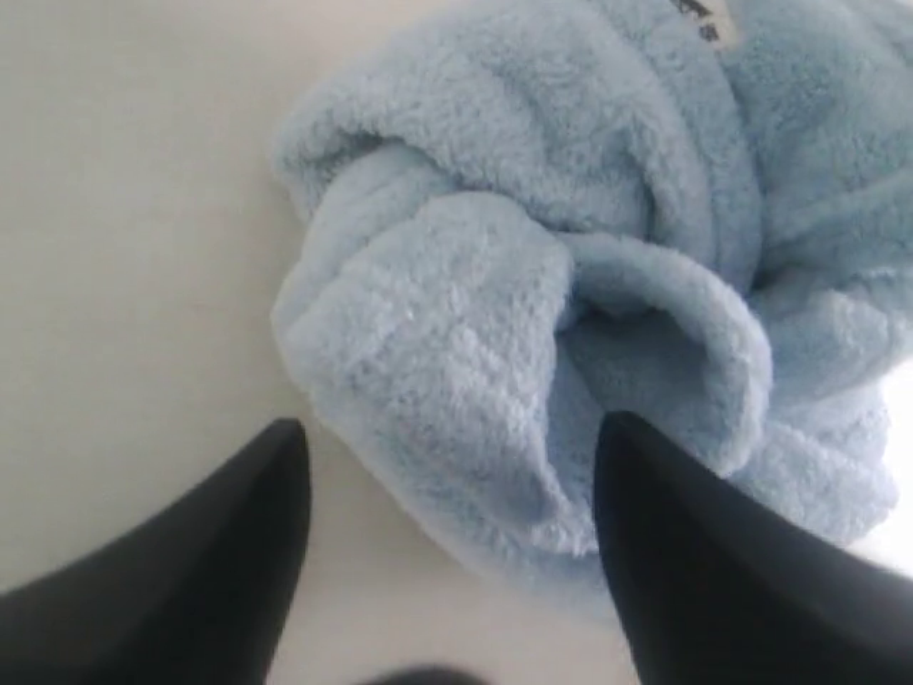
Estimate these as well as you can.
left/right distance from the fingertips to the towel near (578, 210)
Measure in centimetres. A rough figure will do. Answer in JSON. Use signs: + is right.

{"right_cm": 3}

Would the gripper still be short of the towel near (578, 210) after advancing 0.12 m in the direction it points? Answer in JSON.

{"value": false}

